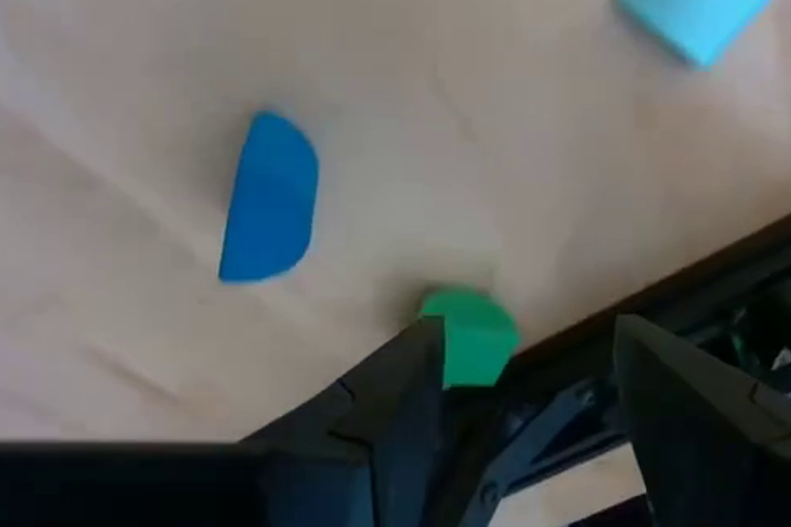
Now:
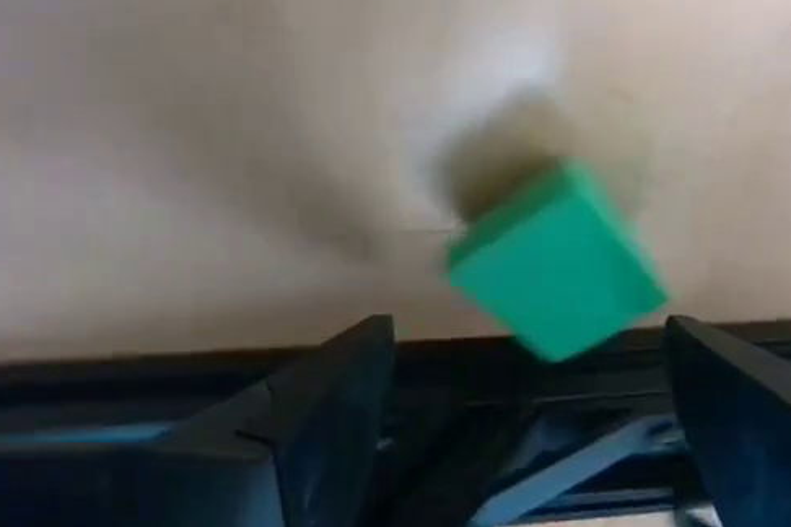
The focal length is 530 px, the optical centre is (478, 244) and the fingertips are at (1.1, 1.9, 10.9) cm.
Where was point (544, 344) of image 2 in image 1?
[484, 382]
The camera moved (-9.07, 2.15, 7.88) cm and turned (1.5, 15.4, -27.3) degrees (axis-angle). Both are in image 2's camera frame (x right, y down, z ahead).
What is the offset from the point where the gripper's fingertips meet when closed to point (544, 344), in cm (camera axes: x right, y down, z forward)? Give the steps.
In image 1: (484, 382)
Lens distortion: small
Without the rotation = (484, 382) rotated by (-1.5, -15.4, 27.3) degrees = (271, 356)
Parallax in x = 271 - 544 = -273 px
Pixels from centre = 271 - 478 = -207 px
Depth = (focal length * move right - pixels from centre * move ahead) / parallax = (530 * (-9.07) - (-207) * 7.88) / (-273) = (-4807.1 - (-1631.16)) / (-273) = -3175.94 / (-273) = 11.6 cm
Right of the camera = (x - centre x) * depth / focal length = (544 - 478) * 11.6 / 530 = 1.4 cm
Down from the camera = (y - centre y) * depth / focal length = (344 - 244) * 11.6 / 530 = 2.2 cm
From the fingertips = (right, down, depth) - fingertips = (1.4, 2.2, 11.6) - (1.1, 1.9, 10.9) = (0.3, 0.3, 0.7) cm
Between the fingers? maybe
